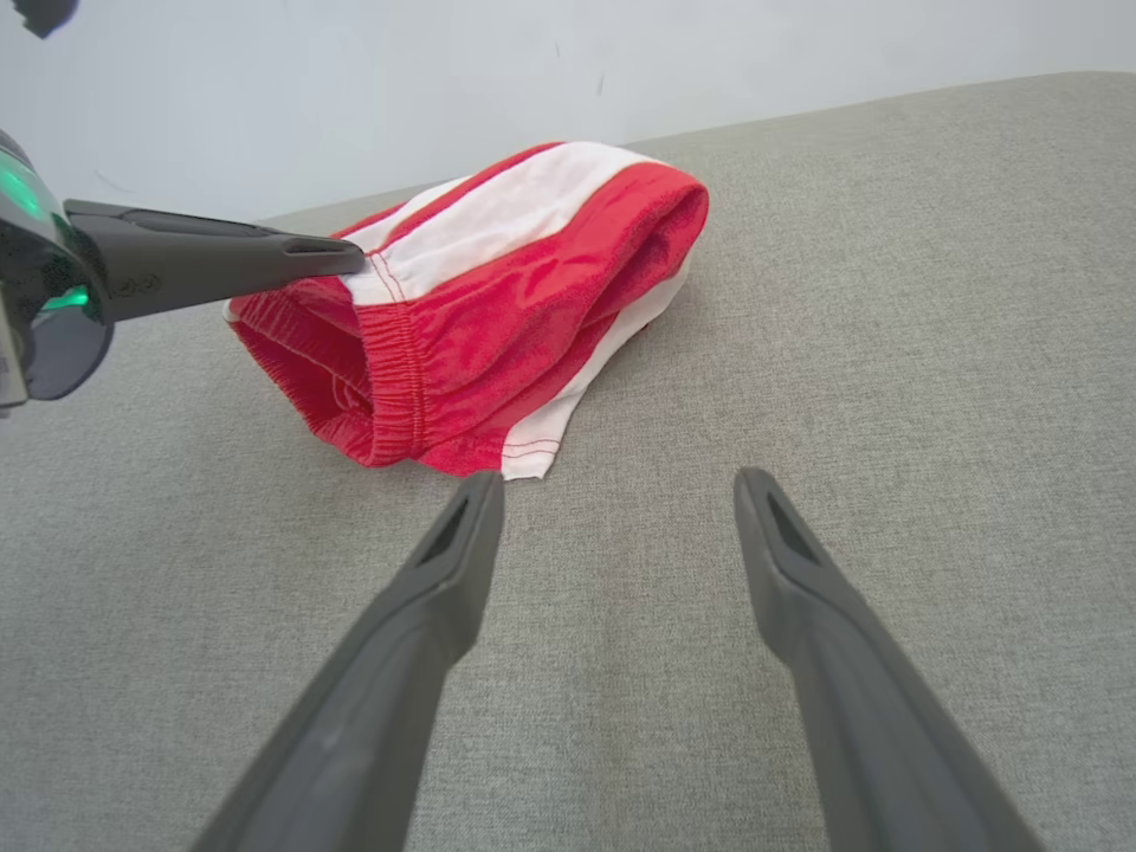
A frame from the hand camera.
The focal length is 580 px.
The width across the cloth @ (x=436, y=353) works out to 10.9 cm.
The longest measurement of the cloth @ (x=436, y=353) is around 18.8 cm.
